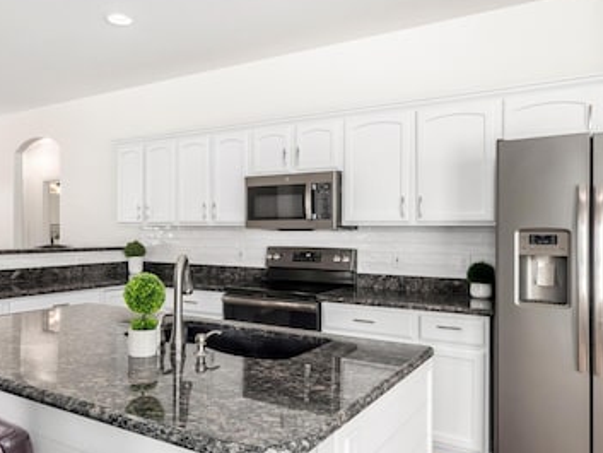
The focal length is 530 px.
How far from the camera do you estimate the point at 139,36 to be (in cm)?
371

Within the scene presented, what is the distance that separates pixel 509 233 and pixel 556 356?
2.01 ft

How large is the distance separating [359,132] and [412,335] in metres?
1.37

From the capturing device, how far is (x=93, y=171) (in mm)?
5412

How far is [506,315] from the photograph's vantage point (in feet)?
8.84

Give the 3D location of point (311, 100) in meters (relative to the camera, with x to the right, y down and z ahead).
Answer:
(0.07, -0.99, 4.13)

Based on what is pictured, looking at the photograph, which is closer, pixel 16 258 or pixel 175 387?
pixel 175 387

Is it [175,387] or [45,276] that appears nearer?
[175,387]

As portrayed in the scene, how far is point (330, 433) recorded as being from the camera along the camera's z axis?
1.08 metres

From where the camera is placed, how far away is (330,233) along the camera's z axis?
403 cm

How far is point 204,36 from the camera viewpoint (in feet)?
12.3

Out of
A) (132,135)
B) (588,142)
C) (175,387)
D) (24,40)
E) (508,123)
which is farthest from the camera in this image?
(132,135)

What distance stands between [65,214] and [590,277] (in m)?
5.06

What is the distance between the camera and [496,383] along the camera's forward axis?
275 centimetres

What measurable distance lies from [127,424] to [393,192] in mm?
2625

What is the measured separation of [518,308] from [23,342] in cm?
221

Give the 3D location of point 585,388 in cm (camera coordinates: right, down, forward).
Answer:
(128, 74, 251)

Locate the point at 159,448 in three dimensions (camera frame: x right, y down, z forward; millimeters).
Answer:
(-394, 612, 1422)

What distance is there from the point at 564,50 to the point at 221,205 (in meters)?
2.55

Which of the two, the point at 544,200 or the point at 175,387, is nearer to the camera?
the point at 175,387

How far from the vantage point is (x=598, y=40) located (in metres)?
3.22

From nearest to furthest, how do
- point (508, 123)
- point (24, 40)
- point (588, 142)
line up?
point (588, 142), point (508, 123), point (24, 40)

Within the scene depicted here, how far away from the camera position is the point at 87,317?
2294mm
